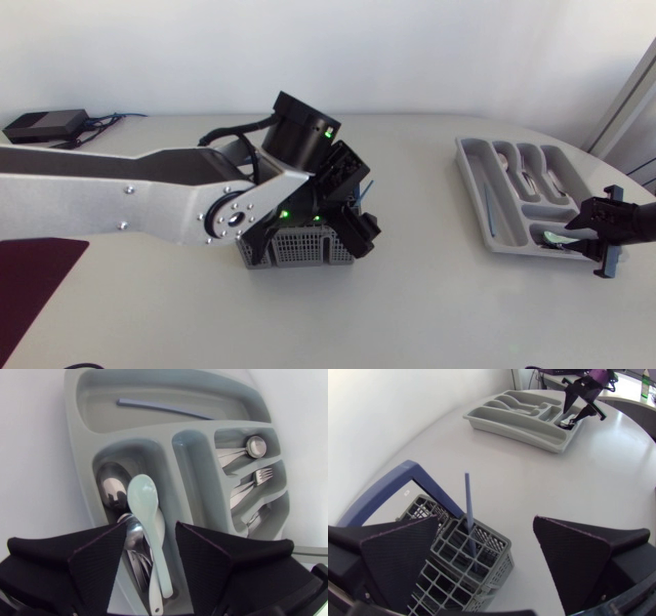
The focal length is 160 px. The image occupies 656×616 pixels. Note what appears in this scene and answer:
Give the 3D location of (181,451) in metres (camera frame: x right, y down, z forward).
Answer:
(0.019, -0.043, 0.160)

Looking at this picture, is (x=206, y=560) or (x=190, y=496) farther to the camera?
(x=190, y=496)

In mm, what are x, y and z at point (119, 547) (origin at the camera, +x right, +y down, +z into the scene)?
(-33, 42, 108)

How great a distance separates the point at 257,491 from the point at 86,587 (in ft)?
0.965

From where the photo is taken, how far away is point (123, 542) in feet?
0.384

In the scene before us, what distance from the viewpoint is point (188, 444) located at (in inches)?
6.09

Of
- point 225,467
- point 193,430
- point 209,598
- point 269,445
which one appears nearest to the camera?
point 209,598

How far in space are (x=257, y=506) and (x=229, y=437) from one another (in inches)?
4.88

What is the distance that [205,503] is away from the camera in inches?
6.44

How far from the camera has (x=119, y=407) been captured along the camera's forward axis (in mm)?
143

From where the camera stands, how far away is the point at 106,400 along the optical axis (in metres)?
0.135

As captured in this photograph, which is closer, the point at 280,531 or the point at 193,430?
the point at 193,430

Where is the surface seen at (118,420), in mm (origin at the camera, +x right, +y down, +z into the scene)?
(-46, -74, 142)

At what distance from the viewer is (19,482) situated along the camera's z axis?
9.2 cm

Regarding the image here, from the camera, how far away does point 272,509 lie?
28.8 centimetres

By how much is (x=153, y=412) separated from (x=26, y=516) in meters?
0.172

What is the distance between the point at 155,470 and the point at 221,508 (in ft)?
0.252

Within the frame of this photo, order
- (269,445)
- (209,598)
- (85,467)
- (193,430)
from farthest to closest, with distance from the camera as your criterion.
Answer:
(269,445) > (193,430) > (85,467) > (209,598)

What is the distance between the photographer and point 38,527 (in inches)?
3.96

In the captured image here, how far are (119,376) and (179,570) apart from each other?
0.212m

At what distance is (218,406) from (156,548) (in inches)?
9.53

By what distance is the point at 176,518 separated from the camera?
5.18 inches

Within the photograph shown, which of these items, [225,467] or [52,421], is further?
[225,467]
